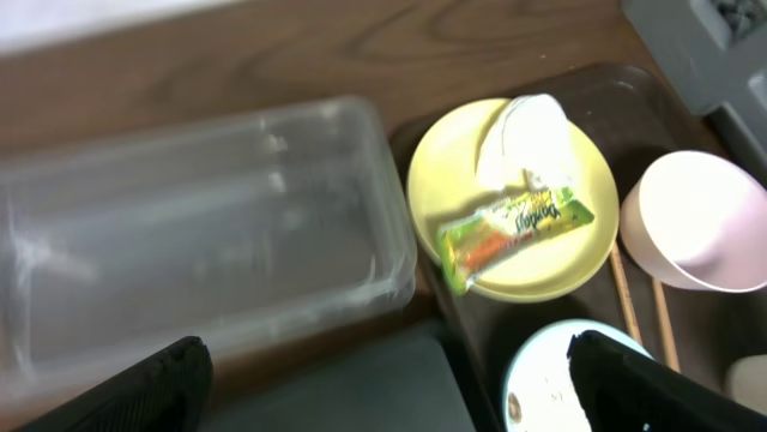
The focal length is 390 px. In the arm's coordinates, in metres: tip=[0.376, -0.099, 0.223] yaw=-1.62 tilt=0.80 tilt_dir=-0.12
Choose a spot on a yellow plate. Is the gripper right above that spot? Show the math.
Yellow plate: at (549, 269)
Going straight down, the gripper lands at: (363, 355)
Offset right in the image ≈ 0.158 m
Offset up in the image ≈ 0.071 m
Image right, in the arm's axes = (cos(yaw), sin(yaw)) = (cos(-1.62), sin(-1.62)) = (-0.049, -0.999)
Image up, in the arm's axes = (-sin(yaw), cos(yaw)) = (0.999, -0.049)
Move = offset right × image right + offset up × image up = 0.158 × (-0.049, -0.999) + 0.071 × (0.999, -0.049) = (0.063, -0.161) m
New position = tip + move = (0.376, -0.099) + (0.063, -0.161) = (0.439, -0.260) m
Length of the move = √(0.063² + (-0.161)²) = 0.173 m
Lined up (within 0.02 m)? 0.173 ≥ 0.02, so no
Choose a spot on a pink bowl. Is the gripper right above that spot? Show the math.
Pink bowl: at (693, 210)
Going straight down, the gripper lands at: (363, 355)
Offset right in the image ≈ 0.295 m
Offset up in the image ≈ 0.126 m
Image right, in the arm's axes = (cos(yaw), sin(yaw)) = (cos(-1.62), sin(-1.62)) = (-0.049, -0.999)
Image up, in the arm's axes = (-sin(yaw), cos(yaw)) = (0.999, -0.049)
Move = offset right × image right + offset up × image up = 0.295 × (-0.049, -0.999) + 0.126 × (0.999, -0.049) = (0.111, -0.301) m
New position = tip + move = (0.376, -0.099) + (0.111, -0.301) = (0.487, -0.400) m
Length of the move = √(0.111² + (-0.301)²) = 0.321 m
Lined up (within 0.02 m)? 0.321 ≥ 0.02, so no
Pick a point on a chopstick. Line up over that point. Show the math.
Chopstick: at (666, 334)
Going straight down, the gripper lands at: (363, 355)
Offset right in the image ≈ 0.251 m
Offset up in the image ≈ 0.018 m
Image right, in the arm's axes = (cos(yaw), sin(yaw)) = (cos(-1.62), sin(-1.62)) = (-0.049, -0.999)
Image up, in the arm's axes = (-sin(yaw), cos(yaw)) = (0.999, -0.049)
Move = offset right × image right + offset up × image up = 0.251 × (-0.049, -0.999) + 0.018 × (0.999, -0.049) = (0.006, -0.252) m
New position = tip + move = (0.376, -0.099) + (0.006, -0.252) = (0.382, -0.351) m
Length of the move = √(0.006² + (-0.252)²) = 0.252 m
Lined up before moving (within 0.02 m)? 0.252 ≥ 0.02, so no
